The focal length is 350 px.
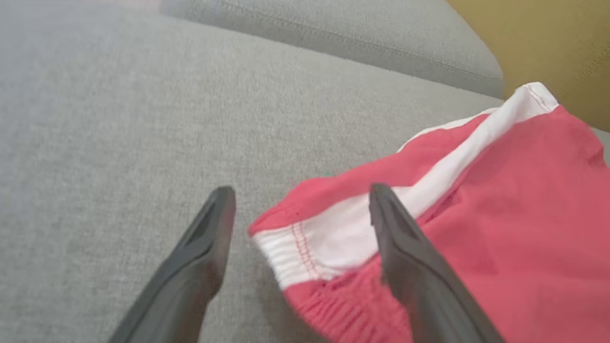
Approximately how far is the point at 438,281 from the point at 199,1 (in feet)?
1.435

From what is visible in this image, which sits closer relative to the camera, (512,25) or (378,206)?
(378,206)

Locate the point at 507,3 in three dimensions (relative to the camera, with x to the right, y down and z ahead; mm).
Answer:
(386, -322, 650)

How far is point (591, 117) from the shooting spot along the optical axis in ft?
1.901

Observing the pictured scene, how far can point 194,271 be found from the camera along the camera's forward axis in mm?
75

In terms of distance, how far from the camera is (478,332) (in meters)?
0.063

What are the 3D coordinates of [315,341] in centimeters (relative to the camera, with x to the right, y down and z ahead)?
(0.4, 6.2, 12.6)

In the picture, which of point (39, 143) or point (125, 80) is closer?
point (39, 143)

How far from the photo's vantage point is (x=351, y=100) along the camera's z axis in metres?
0.252

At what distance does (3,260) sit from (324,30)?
418 mm

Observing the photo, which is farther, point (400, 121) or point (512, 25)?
point (512, 25)

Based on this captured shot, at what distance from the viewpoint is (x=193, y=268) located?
75mm

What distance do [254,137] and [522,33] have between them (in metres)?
0.641

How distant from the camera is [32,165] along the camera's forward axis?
0.444ft

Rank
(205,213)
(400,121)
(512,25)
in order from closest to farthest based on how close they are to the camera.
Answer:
1. (205,213)
2. (400,121)
3. (512,25)

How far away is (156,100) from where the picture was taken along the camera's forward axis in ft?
0.605

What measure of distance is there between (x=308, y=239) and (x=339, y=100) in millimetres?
141

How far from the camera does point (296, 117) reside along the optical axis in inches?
8.39

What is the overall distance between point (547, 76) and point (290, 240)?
0.633 metres

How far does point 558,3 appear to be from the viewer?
0.560m

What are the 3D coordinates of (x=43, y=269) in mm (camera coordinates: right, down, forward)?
(-87, 33, 112)

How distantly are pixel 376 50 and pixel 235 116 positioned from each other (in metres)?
0.342

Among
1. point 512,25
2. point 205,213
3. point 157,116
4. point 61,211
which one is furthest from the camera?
point 512,25
